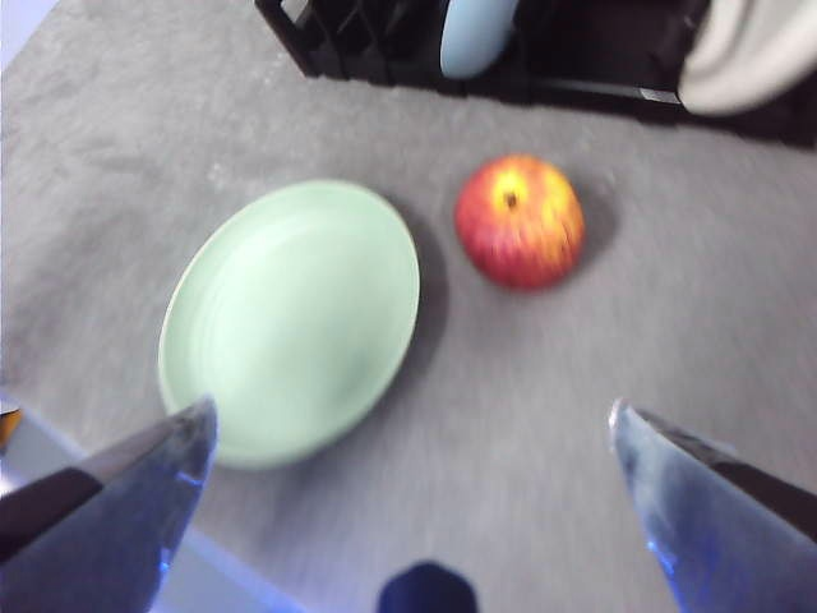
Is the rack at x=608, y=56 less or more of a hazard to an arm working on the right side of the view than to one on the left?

more

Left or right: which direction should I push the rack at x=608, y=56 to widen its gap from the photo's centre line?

right

